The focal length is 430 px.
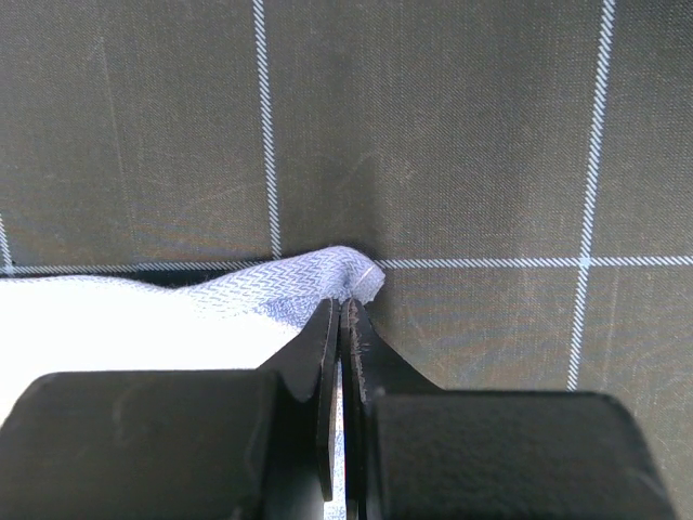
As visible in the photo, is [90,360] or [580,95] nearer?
[580,95]

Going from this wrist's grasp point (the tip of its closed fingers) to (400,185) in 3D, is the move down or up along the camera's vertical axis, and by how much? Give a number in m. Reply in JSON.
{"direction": "up", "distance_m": 0.042}

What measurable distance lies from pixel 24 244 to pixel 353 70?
5.48 inches

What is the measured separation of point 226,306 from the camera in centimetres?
15.2

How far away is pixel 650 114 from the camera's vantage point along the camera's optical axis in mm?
126

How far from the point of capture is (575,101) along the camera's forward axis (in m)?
0.128

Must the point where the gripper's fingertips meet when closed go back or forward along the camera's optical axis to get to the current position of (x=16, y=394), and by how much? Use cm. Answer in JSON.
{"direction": "forward", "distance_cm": 2.5}

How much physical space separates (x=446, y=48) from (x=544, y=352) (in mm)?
106

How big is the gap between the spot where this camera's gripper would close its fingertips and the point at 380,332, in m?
0.017

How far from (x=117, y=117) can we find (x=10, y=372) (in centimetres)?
11.4

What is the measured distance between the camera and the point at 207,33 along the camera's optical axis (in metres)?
0.135

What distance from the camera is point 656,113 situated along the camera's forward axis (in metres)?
0.126

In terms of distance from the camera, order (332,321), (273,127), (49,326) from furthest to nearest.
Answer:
(49,326) → (273,127) → (332,321)

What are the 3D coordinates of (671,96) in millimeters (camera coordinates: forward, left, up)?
(125, -96, 48)

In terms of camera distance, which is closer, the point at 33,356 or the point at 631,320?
the point at 631,320

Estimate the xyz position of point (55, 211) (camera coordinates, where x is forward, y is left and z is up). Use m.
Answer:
(0.156, 0.108, 0.018)

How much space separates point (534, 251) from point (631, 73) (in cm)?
5.9

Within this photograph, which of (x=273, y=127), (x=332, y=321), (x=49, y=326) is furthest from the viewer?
(x=49, y=326)

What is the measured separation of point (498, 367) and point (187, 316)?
11.4 centimetres

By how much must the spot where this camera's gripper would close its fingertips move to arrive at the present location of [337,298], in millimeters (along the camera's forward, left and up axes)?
(-3, 1, 5)

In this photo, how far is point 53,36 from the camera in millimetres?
140

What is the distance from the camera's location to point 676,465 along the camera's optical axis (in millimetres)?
153

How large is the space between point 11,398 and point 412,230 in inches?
7.03

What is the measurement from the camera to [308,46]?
133 millimetres

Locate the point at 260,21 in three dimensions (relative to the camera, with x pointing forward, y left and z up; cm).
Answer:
(13.2, 2.8, 7.5)

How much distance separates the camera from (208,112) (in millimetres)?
141
